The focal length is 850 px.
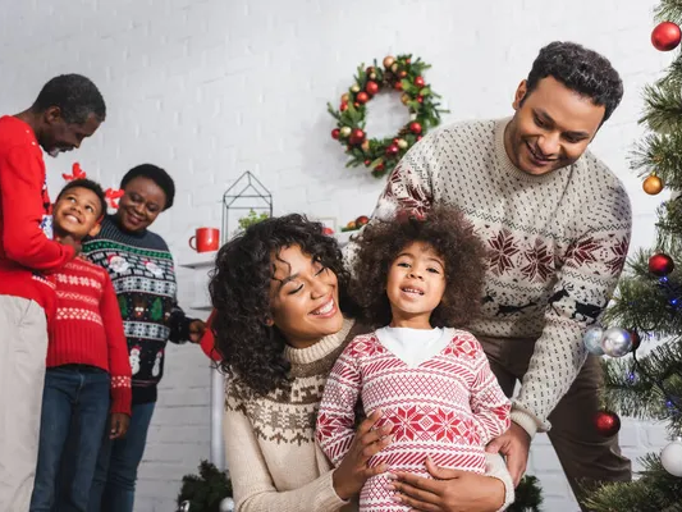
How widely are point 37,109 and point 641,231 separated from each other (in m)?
2.01

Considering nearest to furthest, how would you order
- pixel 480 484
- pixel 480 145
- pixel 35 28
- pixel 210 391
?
pixel 480 484
pixel 480 145
pixel 210 391
pixel 35 28

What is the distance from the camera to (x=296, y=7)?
12.6 feet

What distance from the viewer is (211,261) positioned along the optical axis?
3.52m

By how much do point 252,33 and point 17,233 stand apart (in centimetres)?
205

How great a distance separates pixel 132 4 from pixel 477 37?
1919mm

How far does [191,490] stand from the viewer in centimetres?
308

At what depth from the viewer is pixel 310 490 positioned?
146 centimetres

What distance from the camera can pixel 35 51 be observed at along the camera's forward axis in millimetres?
4628

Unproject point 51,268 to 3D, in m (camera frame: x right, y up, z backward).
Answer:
(-0.80, -0.03, -2.36)

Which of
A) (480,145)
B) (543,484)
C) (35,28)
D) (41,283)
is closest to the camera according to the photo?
(480,145)

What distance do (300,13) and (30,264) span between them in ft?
6.58

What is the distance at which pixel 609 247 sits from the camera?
184 centimetres

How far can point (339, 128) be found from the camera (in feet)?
11.8

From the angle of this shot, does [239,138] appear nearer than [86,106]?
No

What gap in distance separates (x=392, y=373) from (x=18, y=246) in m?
1.24

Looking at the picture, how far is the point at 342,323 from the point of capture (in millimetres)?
1589

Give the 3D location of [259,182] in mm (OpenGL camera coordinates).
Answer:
(-367, 330, -3830)

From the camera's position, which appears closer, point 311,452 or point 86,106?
point 311,452

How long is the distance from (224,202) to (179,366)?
0.79 metres

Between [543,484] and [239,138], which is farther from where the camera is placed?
[239,138]

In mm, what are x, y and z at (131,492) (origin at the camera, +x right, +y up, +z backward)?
(-706, -795, -2871)

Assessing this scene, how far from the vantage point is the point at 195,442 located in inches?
151
